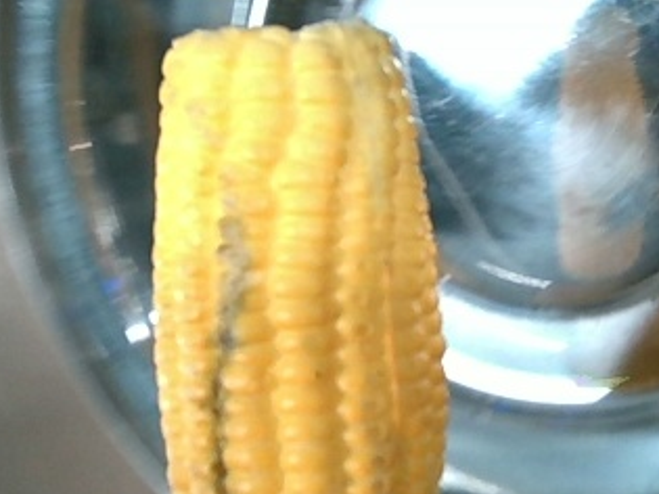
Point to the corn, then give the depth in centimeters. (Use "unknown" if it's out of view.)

[304, 335], 11.4 cm

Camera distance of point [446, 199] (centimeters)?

26.6 cm

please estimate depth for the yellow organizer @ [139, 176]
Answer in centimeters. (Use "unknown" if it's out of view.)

unknown

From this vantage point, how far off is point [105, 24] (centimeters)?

23.2 cm

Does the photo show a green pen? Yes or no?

no

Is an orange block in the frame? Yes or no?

no

